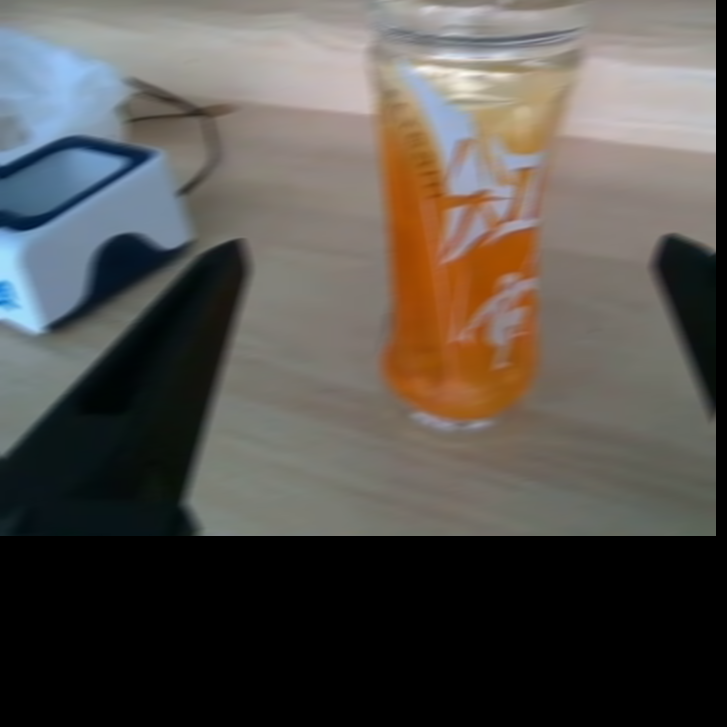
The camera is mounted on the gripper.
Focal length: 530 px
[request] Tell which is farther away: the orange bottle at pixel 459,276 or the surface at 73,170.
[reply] surface at 73,170
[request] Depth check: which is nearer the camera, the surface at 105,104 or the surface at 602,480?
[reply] surface at 602,480
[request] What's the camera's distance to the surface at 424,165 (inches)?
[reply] 6.2
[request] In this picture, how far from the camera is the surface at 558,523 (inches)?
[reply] 7.6
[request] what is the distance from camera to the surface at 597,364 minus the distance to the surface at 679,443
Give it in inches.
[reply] 1.6
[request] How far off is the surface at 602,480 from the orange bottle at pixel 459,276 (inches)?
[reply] 4.3
